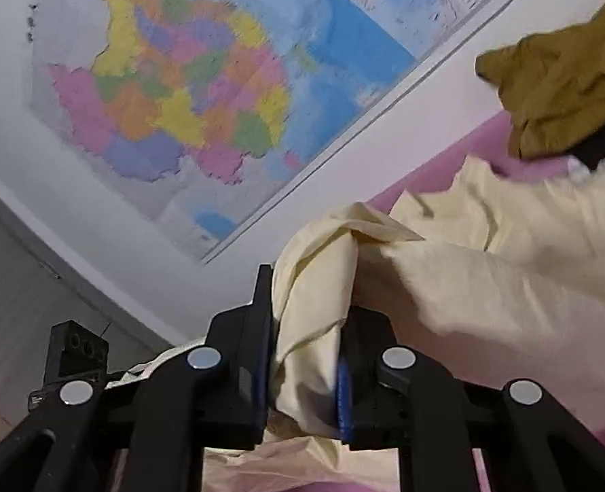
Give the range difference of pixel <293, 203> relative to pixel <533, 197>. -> 16.1 inches
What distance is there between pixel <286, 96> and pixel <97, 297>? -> 54.3 inches
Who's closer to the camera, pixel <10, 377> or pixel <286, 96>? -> pixel <286, 96>
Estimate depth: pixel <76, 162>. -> 36.4 inches
